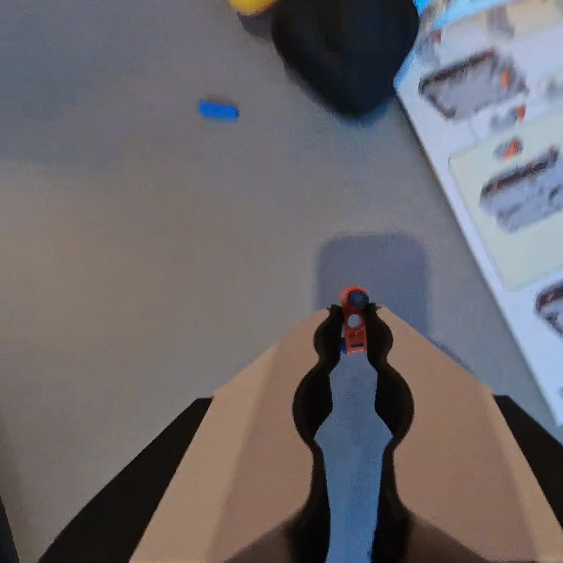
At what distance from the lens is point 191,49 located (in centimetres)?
23.8

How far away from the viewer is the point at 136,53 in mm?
242

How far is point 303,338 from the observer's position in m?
0.115

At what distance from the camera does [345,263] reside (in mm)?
196

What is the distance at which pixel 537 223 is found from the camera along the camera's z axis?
0.603 ft

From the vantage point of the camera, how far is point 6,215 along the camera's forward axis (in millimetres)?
228

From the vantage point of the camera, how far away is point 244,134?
0.727 ft
